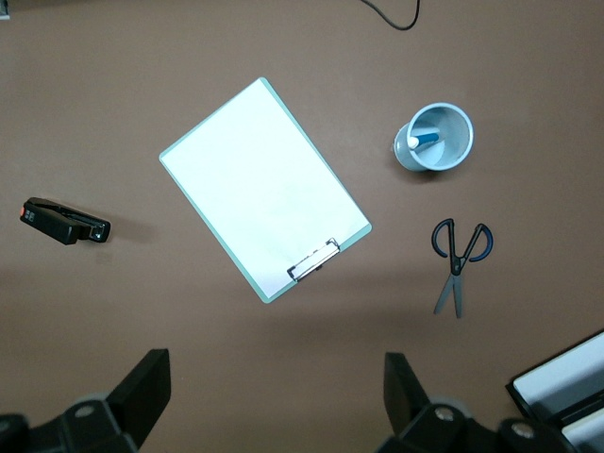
[request] How much is the width of the clipboard seen at column 265, row 188? Reply in plain English.
[reply] Roughly 307 mm.
[request] Give me the range from the camera to the blue marker seen at column 425, row 141. Reply in plain English.
[reply] About 514 mm from the camera.
[request] Give me the range from the camera to the clipboard seen at column 265, row 188. Reply in plain English.
[reply] 604 mm, roughly.
